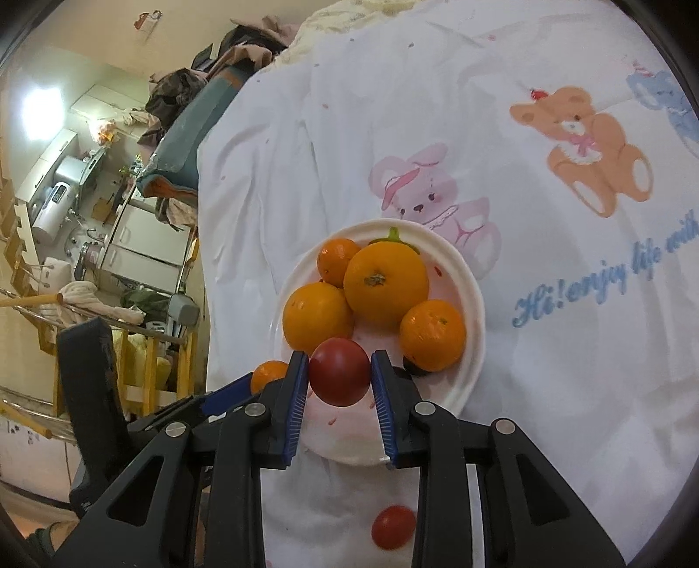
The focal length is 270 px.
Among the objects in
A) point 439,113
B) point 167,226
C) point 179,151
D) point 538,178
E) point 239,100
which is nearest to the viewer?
point 538,178

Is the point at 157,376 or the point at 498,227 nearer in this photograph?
the point at 498,227

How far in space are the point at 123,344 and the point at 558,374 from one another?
190.8cm

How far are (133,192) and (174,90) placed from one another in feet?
6.93

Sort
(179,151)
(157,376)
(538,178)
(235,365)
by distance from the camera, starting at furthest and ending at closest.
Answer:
(157,376) > (179,151) > (235,365) > (538,178)

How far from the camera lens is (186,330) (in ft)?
5.59

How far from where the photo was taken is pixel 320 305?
20.1 centimetres

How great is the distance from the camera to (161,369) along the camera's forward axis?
4.805 ft

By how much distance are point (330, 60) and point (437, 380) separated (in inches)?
19.64

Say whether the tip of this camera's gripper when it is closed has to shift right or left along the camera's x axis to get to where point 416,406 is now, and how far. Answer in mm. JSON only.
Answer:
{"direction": "right", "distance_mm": 24}

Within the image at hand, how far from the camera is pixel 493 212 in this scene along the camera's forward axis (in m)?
0.17

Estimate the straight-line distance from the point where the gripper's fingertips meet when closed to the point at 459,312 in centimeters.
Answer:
9.0

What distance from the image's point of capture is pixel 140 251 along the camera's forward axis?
1.91 m

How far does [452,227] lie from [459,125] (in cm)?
10.8

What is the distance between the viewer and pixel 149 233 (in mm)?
2016

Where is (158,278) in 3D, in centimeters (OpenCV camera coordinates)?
(-162.3, -10.7, 202.1)

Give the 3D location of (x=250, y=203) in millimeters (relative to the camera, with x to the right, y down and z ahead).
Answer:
(-134, -132, 379)

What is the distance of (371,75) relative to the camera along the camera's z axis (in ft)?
0.98

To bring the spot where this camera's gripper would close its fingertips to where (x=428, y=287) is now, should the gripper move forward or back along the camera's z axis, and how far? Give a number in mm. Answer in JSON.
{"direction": "forward", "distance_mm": 49}

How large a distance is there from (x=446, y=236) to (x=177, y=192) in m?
0.45

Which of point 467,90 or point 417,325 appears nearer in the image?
point 417,325

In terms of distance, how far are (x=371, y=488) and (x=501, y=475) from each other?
0.543 feet

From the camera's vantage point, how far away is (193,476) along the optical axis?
55mm

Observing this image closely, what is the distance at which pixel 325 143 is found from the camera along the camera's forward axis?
0.29m

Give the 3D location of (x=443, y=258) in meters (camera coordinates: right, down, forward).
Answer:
(0.073, -0.023, 0.179)

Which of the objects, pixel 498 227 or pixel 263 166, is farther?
pixel 263 166

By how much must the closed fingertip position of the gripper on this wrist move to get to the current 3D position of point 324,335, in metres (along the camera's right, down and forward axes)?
(-0.012, -0.003, 0.069)
